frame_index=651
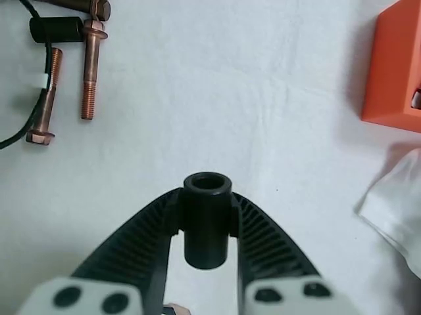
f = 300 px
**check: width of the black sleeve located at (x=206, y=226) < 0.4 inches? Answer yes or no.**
no

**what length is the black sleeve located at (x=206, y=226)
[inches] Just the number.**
1.7

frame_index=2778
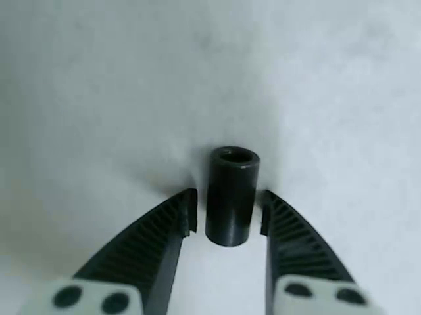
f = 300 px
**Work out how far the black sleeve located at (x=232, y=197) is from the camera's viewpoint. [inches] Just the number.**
4.8

